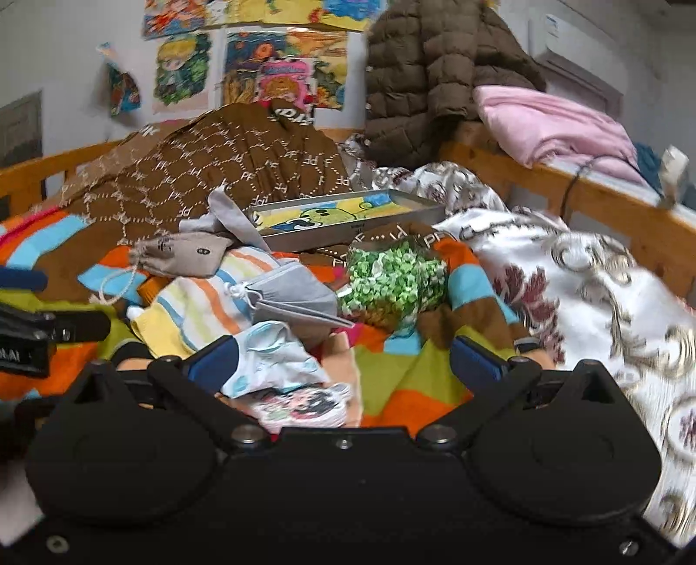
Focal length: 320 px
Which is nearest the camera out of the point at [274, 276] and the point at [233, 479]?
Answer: the point at [233, 479]
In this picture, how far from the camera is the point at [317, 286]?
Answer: 310 mm
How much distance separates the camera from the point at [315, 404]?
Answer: 228 mm
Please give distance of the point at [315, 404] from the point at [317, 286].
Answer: 120 mm
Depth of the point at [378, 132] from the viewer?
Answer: 967 mm
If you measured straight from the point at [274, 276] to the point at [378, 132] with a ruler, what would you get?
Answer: 842 mm
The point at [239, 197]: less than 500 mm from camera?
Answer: nope
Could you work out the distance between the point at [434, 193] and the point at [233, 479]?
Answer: 787 mm
